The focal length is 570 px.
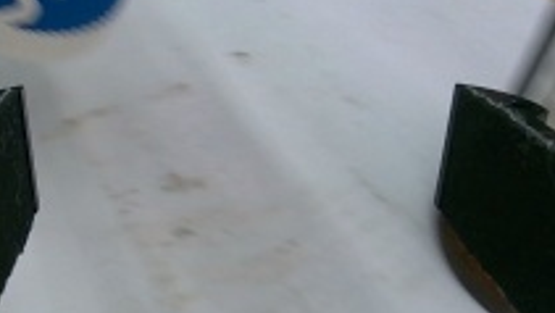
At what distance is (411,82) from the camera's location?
368 millimetres

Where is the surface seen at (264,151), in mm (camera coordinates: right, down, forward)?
(-8, -3, 310)

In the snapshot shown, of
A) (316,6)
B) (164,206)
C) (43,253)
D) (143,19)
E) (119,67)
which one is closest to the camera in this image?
(43,253)

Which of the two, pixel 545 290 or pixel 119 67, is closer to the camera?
pixel 545 290

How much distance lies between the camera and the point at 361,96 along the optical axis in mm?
353

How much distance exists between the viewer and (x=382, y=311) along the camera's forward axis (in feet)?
0.827

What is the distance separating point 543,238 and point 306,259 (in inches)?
7.08

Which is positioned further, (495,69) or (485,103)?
(495,69)

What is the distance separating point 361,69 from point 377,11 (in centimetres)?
7.3

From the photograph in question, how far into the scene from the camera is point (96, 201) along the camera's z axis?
0.271 meters

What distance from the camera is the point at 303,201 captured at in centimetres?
28.9

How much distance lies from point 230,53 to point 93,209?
14.7 cm

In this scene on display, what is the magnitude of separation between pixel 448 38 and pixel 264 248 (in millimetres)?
223

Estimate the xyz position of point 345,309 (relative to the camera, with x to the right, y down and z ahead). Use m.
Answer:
(0.028, 0.065, 0.251)

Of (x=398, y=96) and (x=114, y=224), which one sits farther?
(x=398, y=96)

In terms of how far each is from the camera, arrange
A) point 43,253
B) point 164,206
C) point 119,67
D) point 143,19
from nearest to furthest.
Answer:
point 43,253
point 164,206
point 119,67
point 143,19

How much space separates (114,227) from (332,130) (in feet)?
0.442

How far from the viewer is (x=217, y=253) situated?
0.260 metres

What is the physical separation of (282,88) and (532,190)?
10.37 inches

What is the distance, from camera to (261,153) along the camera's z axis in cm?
30.8

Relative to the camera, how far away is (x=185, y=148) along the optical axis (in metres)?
0.304

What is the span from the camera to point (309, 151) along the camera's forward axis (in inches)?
12.39

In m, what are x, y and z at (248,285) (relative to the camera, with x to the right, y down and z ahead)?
(-0.013, 0.056, 0.251)
